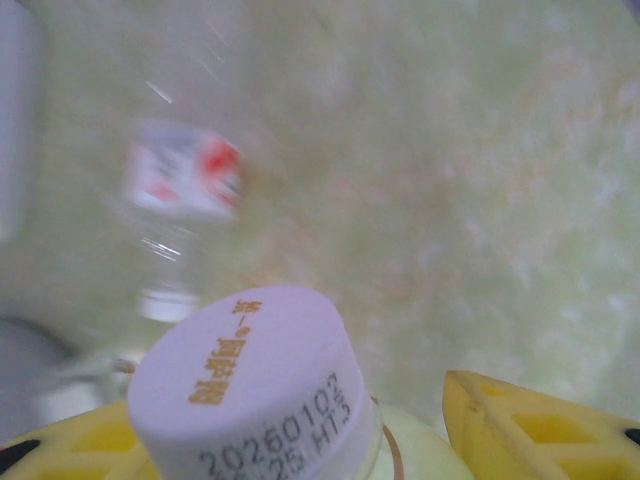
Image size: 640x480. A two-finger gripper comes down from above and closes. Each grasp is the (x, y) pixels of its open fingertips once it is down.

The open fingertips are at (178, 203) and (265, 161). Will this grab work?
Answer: No

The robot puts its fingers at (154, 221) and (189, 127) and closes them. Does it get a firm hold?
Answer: Yes

